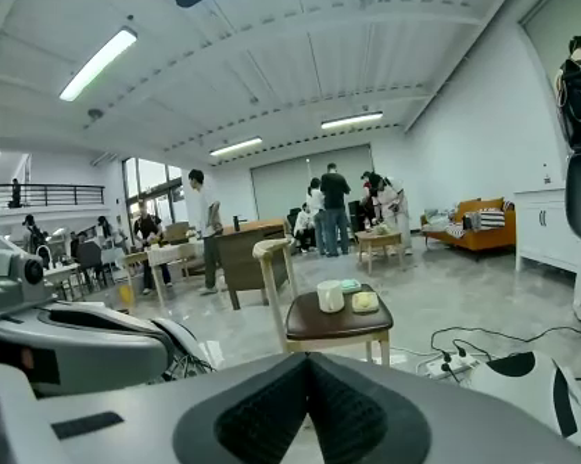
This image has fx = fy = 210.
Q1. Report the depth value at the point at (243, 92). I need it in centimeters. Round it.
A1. 298 centimeters

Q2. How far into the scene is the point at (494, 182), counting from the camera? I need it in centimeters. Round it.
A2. 204 centimeters

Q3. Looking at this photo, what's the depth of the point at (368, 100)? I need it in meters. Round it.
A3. 3.36 meters

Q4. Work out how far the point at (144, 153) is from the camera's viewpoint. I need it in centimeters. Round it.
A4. 372 centimeters

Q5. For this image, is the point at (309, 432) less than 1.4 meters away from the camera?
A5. Yes

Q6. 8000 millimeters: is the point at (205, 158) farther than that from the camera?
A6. No

